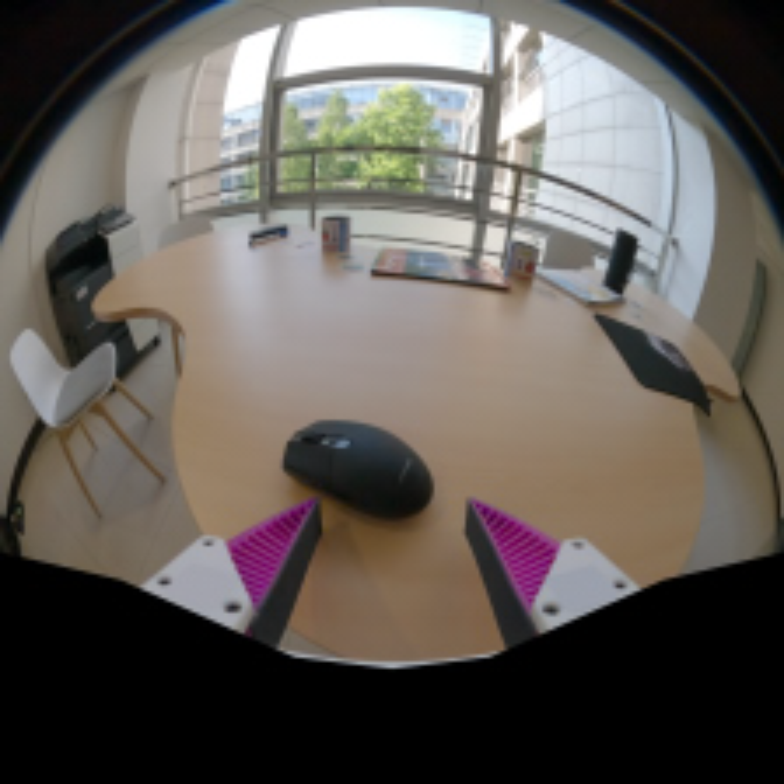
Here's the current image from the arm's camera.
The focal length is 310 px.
Along the camera's viewing axis, the mouse is 19cm out.
The real-world width of the mouse is close to 6cm.
